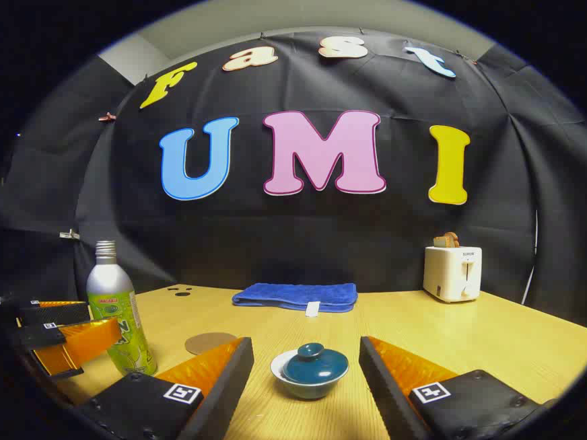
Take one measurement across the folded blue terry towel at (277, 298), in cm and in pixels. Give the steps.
True size ≈ 36.0 cm
Edges: (232, 298), (357, 298)
Size in the image = 357 - 232 = 125 px
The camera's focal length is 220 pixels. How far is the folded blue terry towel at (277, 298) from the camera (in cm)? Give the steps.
Distance from the camera = focal length · true size / size in the image = 220 · 36.0 / 125 = 63.4 cm
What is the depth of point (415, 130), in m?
0.571
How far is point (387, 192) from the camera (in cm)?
65.1
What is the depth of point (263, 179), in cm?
68.8
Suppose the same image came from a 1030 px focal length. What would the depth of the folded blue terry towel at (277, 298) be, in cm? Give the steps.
Distance from the camera = focal length · true size / size in the image = 1030 · 36.0 / 125 = 296.6 cm
